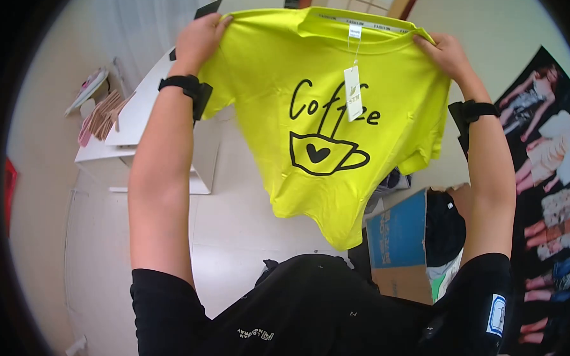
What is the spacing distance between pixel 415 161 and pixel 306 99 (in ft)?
0.976

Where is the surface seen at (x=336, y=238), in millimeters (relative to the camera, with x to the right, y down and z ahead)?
(159, 187, 572)

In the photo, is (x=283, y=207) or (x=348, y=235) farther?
(x=283, y=207)

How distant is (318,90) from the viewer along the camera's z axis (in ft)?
1.227

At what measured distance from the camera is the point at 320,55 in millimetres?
302

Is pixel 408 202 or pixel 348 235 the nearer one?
pixel 348 235

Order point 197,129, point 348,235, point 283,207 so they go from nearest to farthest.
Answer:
point 348,235, point 283,207, point 197,129

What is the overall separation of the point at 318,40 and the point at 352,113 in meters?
0.154

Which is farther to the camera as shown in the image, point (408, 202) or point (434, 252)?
point (408, 202)

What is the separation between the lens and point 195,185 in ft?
4.089

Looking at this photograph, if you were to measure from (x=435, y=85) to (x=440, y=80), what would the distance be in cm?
1.7

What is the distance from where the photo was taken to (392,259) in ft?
2.348

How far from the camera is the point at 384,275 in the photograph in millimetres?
772

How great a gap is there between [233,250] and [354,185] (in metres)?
1.145

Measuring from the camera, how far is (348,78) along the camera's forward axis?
0.301 metres

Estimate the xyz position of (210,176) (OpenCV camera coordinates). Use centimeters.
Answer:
(-58.1, -1.6, 145.7)

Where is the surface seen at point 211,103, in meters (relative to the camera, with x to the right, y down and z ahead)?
(-0.172, -0.174, 0.411)

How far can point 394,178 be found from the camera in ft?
4.087

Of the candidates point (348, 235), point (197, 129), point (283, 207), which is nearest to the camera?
point (348, 235)

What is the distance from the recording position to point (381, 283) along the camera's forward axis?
789 millimetres

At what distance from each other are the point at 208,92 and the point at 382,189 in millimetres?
1187

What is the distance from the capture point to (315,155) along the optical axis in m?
0.507

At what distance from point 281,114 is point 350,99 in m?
0.176
